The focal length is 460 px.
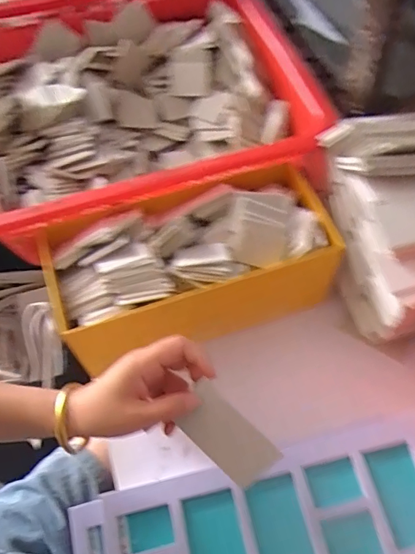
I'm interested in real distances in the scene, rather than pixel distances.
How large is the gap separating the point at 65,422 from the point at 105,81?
0.51m

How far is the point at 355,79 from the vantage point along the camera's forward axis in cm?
62.9

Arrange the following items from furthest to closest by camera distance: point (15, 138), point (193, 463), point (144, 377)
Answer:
point (15, 138) → point (193, 463) → point (144, 377)

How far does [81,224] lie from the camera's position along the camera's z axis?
0.56 m

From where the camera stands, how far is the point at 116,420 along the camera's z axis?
0.37 meters

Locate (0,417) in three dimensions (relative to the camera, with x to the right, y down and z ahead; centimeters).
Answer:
(-18.0, 12.4, 39.4)

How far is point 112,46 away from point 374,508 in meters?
0.69

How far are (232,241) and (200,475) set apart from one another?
0.26 m

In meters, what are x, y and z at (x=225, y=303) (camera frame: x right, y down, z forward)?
(0.020, 0.033, 0.506)

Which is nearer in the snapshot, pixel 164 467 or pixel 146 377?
pixel 146 377

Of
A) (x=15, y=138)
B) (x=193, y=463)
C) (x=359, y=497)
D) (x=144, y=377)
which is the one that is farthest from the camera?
(x=15, y=138)

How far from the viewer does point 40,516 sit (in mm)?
486

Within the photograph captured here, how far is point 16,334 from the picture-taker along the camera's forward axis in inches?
42.62

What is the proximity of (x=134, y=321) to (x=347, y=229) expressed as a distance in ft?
0.87

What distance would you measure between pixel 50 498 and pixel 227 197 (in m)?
0.40

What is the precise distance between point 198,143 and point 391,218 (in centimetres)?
30.4

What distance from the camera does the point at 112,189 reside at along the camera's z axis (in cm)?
52.3

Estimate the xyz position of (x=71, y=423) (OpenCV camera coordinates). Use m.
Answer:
(-0.116, 0.126, 0.381)

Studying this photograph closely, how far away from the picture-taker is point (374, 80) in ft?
1.96

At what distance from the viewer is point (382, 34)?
0.56 meters

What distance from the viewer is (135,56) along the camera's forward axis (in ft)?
2.35

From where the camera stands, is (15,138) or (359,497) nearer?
(359,497)

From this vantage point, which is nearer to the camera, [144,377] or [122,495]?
[144,377]
